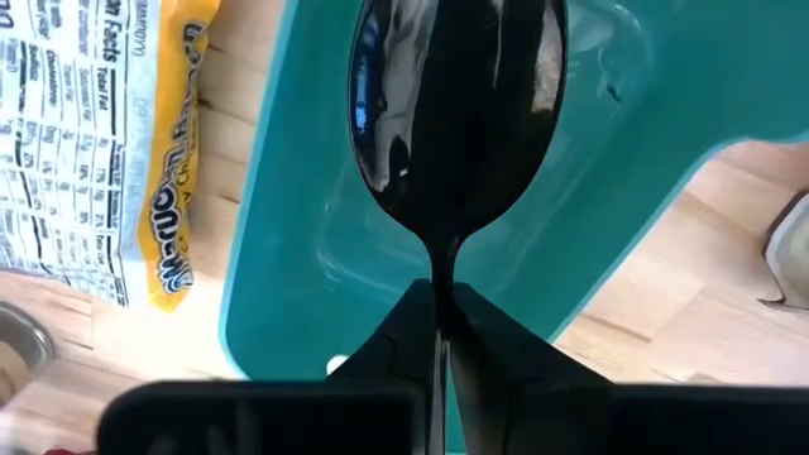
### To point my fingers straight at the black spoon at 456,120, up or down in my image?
up

